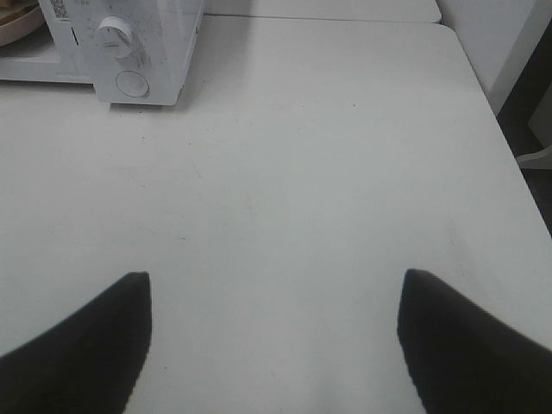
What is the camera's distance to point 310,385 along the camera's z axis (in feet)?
1.107

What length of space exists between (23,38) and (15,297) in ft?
1.106

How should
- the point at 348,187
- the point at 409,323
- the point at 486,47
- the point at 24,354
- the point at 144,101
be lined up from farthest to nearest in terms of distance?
1. the point at 486,47
2. the point at 144,101
3. the point at 348,187
4. the point at 409,323
5. the point at 24,354

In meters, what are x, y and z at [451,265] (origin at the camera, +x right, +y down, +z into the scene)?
(0.166, 0.071, 0.410)

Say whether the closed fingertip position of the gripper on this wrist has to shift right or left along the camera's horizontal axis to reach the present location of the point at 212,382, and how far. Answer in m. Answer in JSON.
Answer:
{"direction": "left", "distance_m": 0.049}

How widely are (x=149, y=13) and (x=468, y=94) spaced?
1.365 ft

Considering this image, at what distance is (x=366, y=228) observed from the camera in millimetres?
434

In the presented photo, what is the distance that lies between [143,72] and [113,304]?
0.435 metres

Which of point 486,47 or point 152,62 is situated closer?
point 152,62

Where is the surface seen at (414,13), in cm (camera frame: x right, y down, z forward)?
(22.9, -29.2, 71.8)

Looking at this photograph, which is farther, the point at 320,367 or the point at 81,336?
the point at 320,367

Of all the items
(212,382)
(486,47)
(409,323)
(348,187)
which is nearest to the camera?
(409,323)

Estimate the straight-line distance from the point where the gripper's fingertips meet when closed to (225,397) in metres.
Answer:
0.248

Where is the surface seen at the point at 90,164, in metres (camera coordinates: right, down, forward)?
(-0.205, -0.028, 0.478)

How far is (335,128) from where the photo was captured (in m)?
0.529

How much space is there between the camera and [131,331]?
0.103 meters

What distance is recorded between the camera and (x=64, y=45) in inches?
18.19

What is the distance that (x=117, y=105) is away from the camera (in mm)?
543

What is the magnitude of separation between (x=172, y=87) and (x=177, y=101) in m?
0.052

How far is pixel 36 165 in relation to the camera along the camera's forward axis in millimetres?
475

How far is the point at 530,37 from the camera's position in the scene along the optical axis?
523 millimetres

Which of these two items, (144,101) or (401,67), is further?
(401,67)

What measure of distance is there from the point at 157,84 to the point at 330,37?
0.976 ft

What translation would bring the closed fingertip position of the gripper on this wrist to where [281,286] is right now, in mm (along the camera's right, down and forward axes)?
(5, 56, 270)

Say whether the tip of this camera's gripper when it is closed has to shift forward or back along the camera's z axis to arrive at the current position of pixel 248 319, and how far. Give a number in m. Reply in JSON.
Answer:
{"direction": "forward", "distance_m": 0.250}

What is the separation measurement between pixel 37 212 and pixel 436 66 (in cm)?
54.3

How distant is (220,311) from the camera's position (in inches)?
14.71
